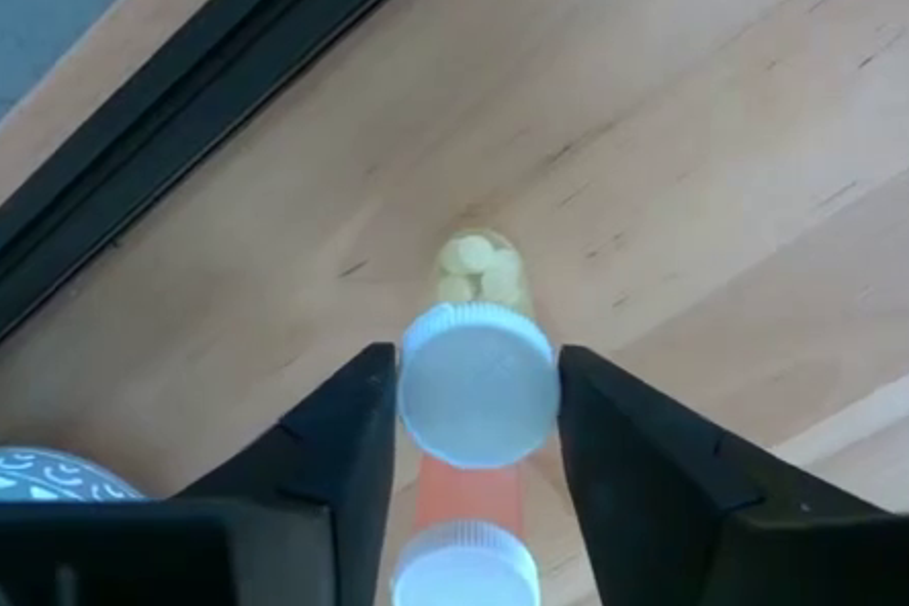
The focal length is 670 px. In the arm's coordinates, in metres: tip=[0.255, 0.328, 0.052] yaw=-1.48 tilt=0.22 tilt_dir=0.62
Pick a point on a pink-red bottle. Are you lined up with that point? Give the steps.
Pink-red bottle: at (453, 578)
Where the gripper would land: (481, 382)
Offset right in the picture ≈ -0.004 m
Offset up in the picture ≈ -0.033 m
Picture right, in the arm's axes = (cos(yaw), sin(yaw)) = (cos(-1.48), sin(-1.48)) = (0.091, -0.996)
Picture up, in the arm's axes = (-sin(yaw), cos(yaw)) = (0.996, 0.091)
Move = offset right × picture right + offset up × picture up = -0.004 × (0.091, -0.996) + (-0.033) × (0.996, 0.091) = (-0.033, 0.001) m
Target = tip + move = (0.255, 0.328) + (-0.033, 0.001) = (0.222, 0.329) m
Length of the move = √((-0.033)² + 0.001²) = 0.033 m
Lined up (within 0.02 m)? 0.033 ≥ 0.02, so no
